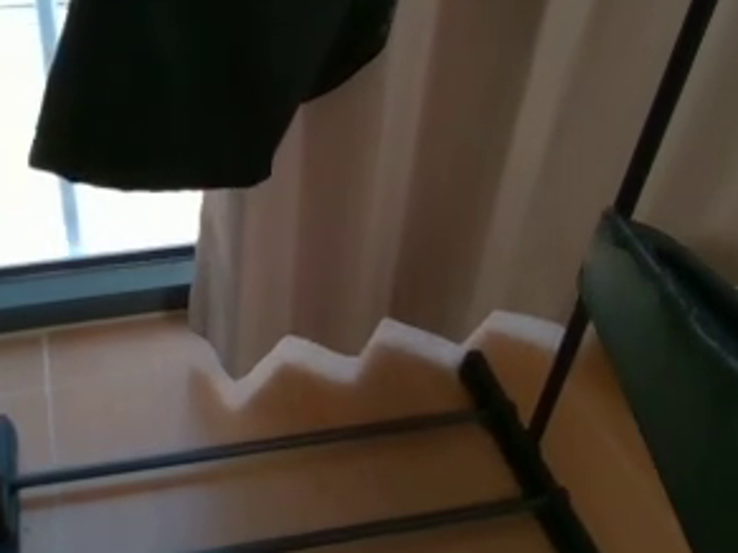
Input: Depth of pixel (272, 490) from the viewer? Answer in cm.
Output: About 127.5 centimeters.
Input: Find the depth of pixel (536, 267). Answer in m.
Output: Roughly 1.318 meters from the viewpoint.
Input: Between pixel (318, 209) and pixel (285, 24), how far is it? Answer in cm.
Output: Looks like 56.2 centimeters.
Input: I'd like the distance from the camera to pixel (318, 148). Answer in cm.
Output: Looks like 109.2 centimeters.
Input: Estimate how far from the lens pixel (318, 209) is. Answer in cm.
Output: 114.1 centimeters, roughly.
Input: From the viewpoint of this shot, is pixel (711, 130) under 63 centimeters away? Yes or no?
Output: no
